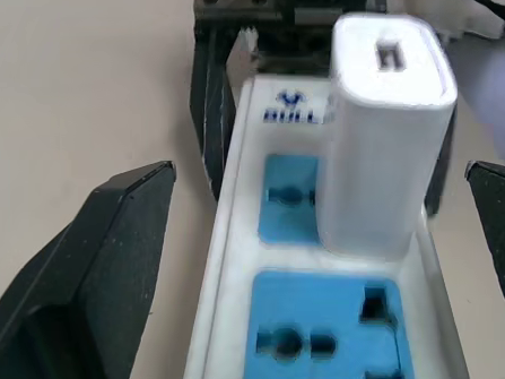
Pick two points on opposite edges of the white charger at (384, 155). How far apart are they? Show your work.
Real size ≈ 6.2 cm
Edges: (374, 256), (400, 16)
Size in pixels = √((400 − 374)² + (256 − 16)²) = 241 px
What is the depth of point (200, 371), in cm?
9.7
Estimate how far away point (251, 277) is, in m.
0.113
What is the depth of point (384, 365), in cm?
9.5
